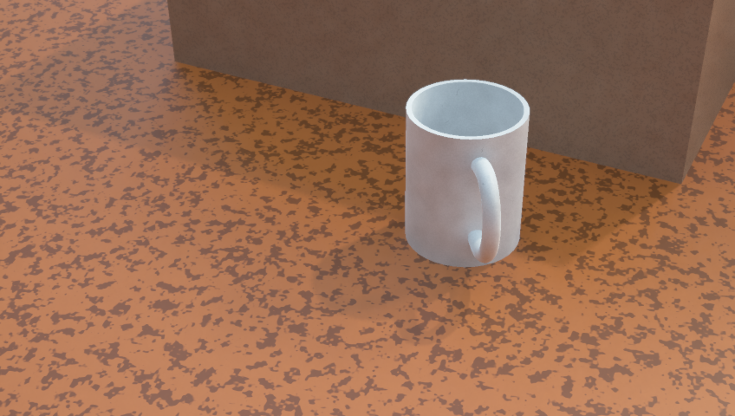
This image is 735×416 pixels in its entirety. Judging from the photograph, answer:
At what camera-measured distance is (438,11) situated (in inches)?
28.34

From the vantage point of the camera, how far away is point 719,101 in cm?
76.7

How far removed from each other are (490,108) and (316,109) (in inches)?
7.22

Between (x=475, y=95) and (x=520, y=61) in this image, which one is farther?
(x=520, y=61)

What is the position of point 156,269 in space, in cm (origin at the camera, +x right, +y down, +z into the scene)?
(-12.3, 3.6, 63.3)

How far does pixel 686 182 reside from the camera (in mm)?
702

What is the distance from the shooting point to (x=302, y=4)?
0.77 meters

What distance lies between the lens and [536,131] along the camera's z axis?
0.73 metres

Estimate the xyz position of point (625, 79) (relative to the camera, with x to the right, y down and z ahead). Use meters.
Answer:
(0.162, -0.081, 0.681)

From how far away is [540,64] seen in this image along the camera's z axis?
2.310 ft

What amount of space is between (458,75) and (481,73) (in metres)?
0.02

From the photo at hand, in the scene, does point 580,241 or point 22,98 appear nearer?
point 580,241

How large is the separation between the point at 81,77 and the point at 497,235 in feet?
1.33

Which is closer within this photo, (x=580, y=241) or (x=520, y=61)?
(x=580, y=241)

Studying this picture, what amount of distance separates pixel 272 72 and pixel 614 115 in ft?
0.86

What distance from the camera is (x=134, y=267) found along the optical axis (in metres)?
0.64

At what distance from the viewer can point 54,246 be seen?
2.142ft
